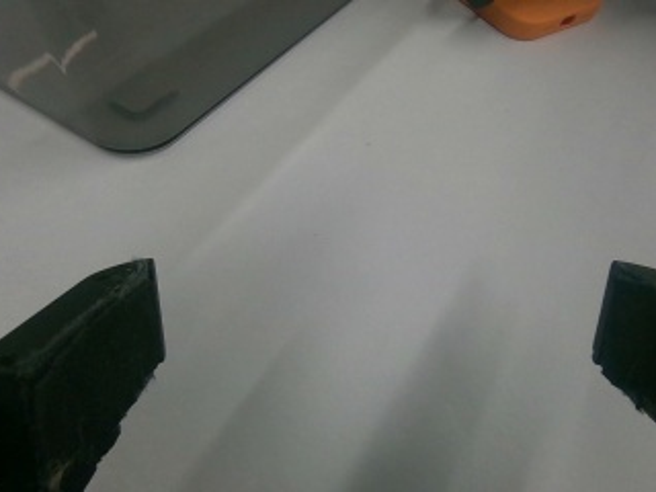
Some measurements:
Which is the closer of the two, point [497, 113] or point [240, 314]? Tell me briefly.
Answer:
That's point [240, 314].
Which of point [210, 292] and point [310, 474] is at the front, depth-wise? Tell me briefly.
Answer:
I'd say point [310, 474].
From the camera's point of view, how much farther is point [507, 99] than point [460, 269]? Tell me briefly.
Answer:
Roughly 5.4 cm farther from the camera.
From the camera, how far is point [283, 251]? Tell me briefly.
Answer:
It's roughly 16.0 cm from the lens.
